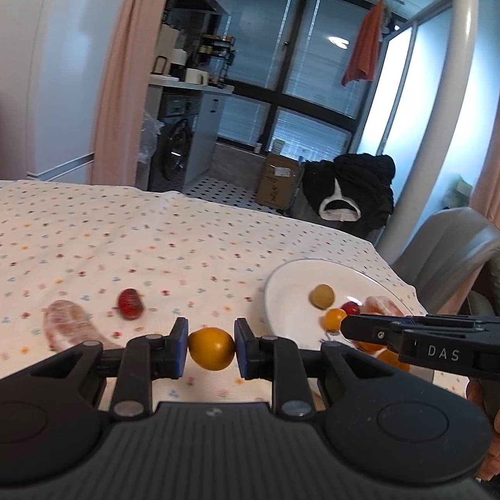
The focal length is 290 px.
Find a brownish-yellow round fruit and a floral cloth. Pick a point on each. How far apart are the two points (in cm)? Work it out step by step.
Brownish-yellow round fruit: at (210, 346), depth: about 13.1 cm
Floral cloth: at (37, 244), depth: about 29.5 cm
Difference in the image plane: about 21.6 cm
Depth difference = 29.5 - 13.1 = 16.4 cm
Straight-line distance = sqrt(difference in the image plane^2 + depth difference^2) = sqrt(21.6^2 + 16.4^2) = 27.1 cm
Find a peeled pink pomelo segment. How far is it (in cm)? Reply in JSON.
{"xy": [69, 327], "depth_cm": 19.9}
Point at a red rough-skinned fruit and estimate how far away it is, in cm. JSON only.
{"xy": [131, 308], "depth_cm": 23.6}
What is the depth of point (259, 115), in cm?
252.8
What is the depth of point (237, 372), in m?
0.223
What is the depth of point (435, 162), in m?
0.907
